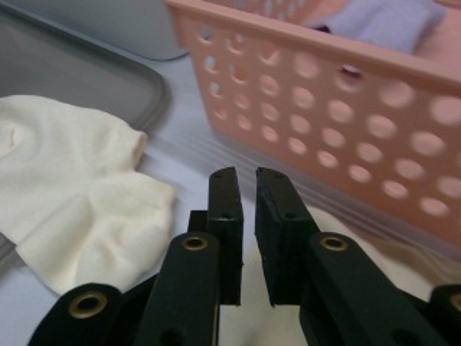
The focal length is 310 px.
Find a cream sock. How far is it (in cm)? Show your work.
Location: (59, 188)
Edges: (12, 242), (129, 127)
Apparent size = √((129 - 12)² + (242 - 127)²) = 164 px
Physical size ≈ 8.0 cm
Distance from the camera = focal length × physical size / apparent size = 310 × 8.0 / 164 = 15.1 cm
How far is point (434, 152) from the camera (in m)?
0.103
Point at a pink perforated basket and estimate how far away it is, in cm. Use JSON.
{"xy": [360, 144], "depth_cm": 12.0}
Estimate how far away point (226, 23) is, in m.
0.112
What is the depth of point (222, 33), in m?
0.119
